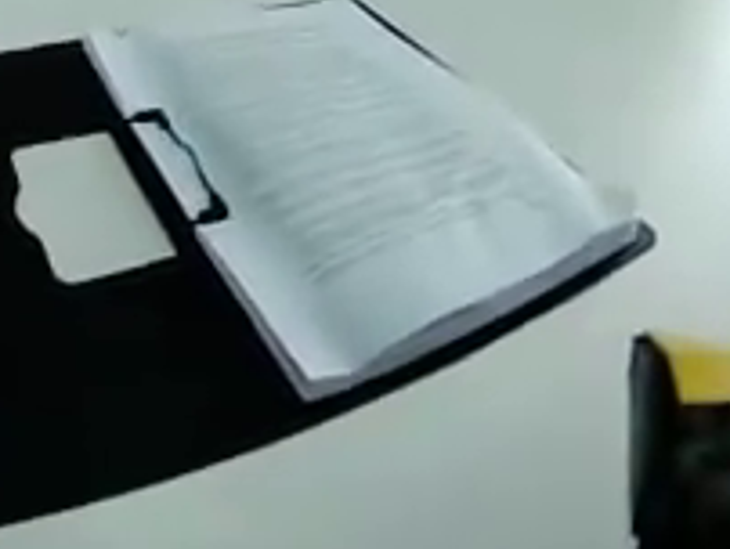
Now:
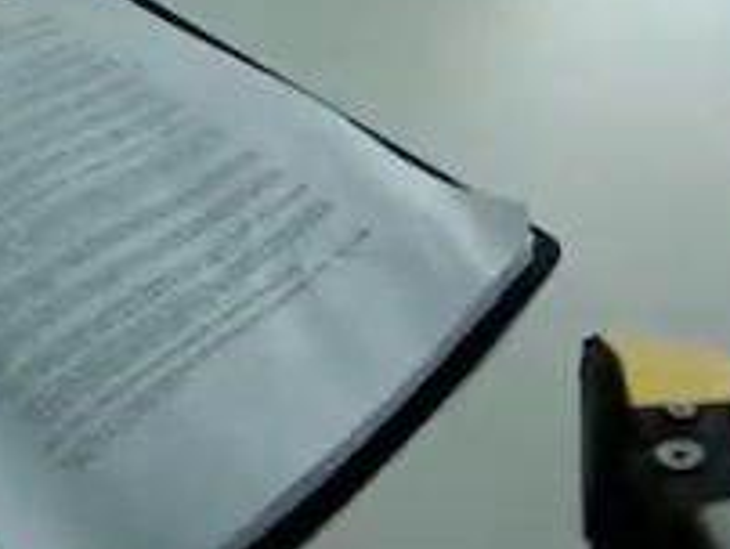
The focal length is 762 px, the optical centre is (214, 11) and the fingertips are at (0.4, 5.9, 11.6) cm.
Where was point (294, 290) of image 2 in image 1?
[478, 211]
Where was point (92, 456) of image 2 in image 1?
[337, 278]
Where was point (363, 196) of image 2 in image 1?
[529, 169]
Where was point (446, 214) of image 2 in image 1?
[583, 190]
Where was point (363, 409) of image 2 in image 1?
[512, 279]
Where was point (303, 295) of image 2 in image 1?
[483, 214]
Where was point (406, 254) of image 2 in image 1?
[551, 205]
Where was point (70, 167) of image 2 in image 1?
[339, 119]
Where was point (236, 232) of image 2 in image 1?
[446, 173]
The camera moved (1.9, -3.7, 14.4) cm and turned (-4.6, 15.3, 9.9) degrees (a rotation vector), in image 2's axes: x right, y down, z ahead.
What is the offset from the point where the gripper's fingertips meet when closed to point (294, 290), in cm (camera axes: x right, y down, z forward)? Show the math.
Match in image 1: (478, 211)
Lens distortion: large, but it mostly cancels out here
With the camera's turn undone = (478, 211) rotated by (4.6, -15.3, -9.9) degrees = (286, 110)
Disparity in y = 110 − 290 = -180 px
Pixels from centre = 110 − 11 = 99 px
Depth = (focal length × move down − pixels from centre × move ahead) / disparity = (762 × (-3.7) − 99 × 14.4) / (-180) = (-2819.4 − 1425.6) / (-180) = -4245 / (-180) = 23.6 cm
Right of the camera ≈ 2.6 cm
Down from the camera ≈ 9.1 cm
From the fingertips = (right, down, depth) − fingertips = (2.6, 9.1, 23.6) − (0.4, 5.9, 11.6) = (2.2, 3.2, 12.0) cm
If I closed now, would that point be between the fingertips? no
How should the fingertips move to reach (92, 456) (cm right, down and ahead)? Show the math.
Match in image 1: (337, 278)
Lens distortion: too large to triangulate
Estimated depth ≈ 18.4 cm
Right of the camera ≈ -3.4 cm
Down from the camera ≈ 12.4 cm
From the fingertips = (right, down, depth) − fingertips = (-3.4, 12.4, 18.4) − (0.4, 5.9, 11.6) = (-3.8, 6.5, 6.8) cm
If I closed now, would that point be between the fingertips? no
